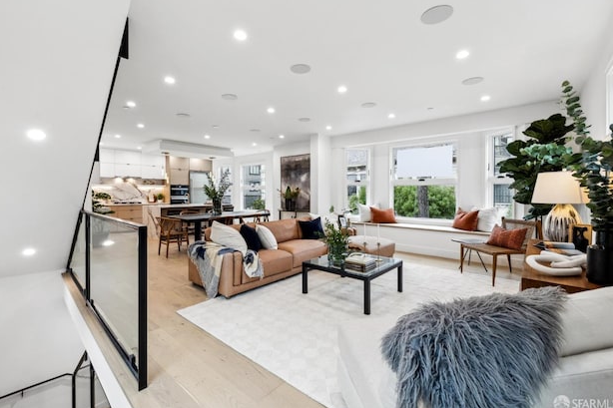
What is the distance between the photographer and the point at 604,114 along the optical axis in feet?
9.46

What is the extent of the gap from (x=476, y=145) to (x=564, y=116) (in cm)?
145

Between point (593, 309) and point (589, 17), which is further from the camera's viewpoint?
point (589, 17)

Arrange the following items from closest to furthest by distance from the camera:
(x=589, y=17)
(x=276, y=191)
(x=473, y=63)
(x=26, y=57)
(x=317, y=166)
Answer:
(x=26, y=57), (x=589, y=17), (x=473, y=63), (x=317, y=166), (x=276, y=191)

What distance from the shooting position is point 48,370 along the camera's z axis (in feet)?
12.3

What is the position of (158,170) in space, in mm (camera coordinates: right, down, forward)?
(-4947, -1139, 9115)

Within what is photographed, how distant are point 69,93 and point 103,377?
2196mm

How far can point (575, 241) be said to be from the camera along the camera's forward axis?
8.19 feet

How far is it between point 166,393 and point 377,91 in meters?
4.07

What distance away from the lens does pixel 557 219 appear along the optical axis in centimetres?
274

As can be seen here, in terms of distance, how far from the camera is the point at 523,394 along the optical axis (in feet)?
2.65

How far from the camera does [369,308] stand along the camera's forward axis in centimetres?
295

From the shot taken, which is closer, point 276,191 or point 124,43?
point 124,43

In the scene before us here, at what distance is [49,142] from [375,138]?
18.6ft

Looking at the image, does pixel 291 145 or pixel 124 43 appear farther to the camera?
pixel 291 145

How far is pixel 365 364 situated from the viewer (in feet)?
4.25

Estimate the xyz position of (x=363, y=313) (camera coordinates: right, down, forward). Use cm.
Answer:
(60, 114, 291)

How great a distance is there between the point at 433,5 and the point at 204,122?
4.68 m

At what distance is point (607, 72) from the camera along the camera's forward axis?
8.93ft

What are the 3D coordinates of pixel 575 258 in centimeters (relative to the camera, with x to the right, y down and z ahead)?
(180, 36, 188)

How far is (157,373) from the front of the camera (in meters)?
1.97

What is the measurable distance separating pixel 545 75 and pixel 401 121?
2427 millimetres

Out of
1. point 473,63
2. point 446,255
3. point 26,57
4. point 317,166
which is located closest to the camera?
point 26,57
